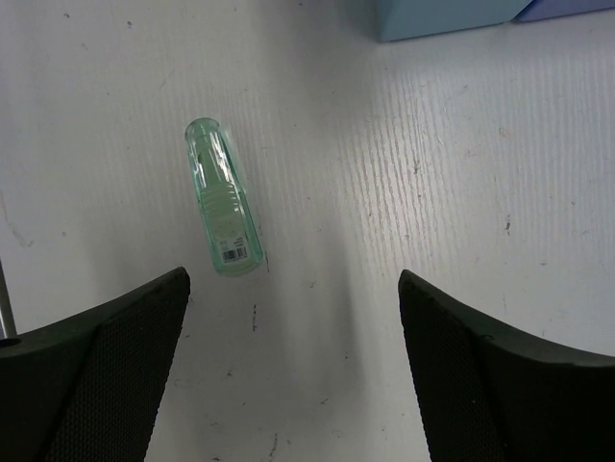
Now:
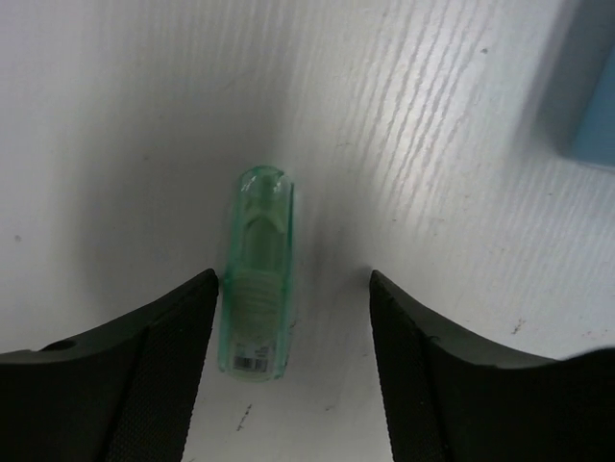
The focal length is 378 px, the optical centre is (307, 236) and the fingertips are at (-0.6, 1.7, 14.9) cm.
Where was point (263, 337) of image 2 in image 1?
[236, 230]
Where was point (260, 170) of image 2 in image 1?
[196, 120]
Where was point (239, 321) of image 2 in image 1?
[216, 225]
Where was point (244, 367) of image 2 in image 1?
[231, 258]
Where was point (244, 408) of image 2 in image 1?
[250, 307]
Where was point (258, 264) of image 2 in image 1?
[213, 181]
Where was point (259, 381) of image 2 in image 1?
[249, 271]
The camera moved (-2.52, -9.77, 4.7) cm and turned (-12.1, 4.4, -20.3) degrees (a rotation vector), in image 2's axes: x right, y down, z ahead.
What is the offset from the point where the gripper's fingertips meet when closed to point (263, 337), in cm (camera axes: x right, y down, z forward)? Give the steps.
Same point in image 1: (236, 230)
Lens distortion: small
Corrected for the turn = (236, 230) rotated by (12.1, -4.4, 20.3) degrees = (224, 118)
Shift in y = 118 - 337 = -219 px
Pixels from centre = 118 - 236 = -118 px
Depth = (focal length × move down - pixels from centre × move ahead) / shift = (378 × (-9.77) - (-118) × 4.7) / (-219) = (-3693.06 - (-554.6)) / (-219) = -3138.46 / (-219) = 14.3 cm
Right of the camera = (x - centre x) × depth / focal length = (263 - 307) × 14.3 / 378 = -1.7 cm
Down from the camera = (y - centre y) × depth / focal length = (337 - 236) × 14.3 / 378 = 3.8 cm
Offset = (right, down, depth) - fingertips = (-1.7, 3.8, 14.3) - (-0.6, 1.7, 14.9) = (-1.1, 2.1, -0.6) cm
Between the fingers? yes
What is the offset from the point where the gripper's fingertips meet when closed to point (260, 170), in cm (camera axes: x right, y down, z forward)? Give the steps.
Same point in image 1: (196, 120)
Lens distortion: small
Corrected for the turn = (196, 120) rotated by (12.1, -4.4, 20.3) degrees = (220, -20)
Shift in y = -20 - 170 = -190 px
Pixels from centre = -20 - 236 = -256 px
Depth = (focal length × move down - pixels from centre × move ahead) / shift = (378 × (-9.77) - (-256) × 4.7) / (-190) = (-3693.06 - (-1203.2)) / (-190) = -2489.86 / (-190) = 13.1 cm
Right of the camera = (x - centre x) × depth / focal length = (260 - 307) × 13.1 / 378 = -1.6 cm
Down from the camera = (y - centre y) × depth / focal length = (170 - 236) × 13.1 / 378 = -2.3 cm
Offset = (right, down, depth) - fingertips = (-1.6, -2.3, 13.1) - (-0.6, 1.7, 14.9) = (-1.0, -4.0, -1.8) cm
Between the fingers? no
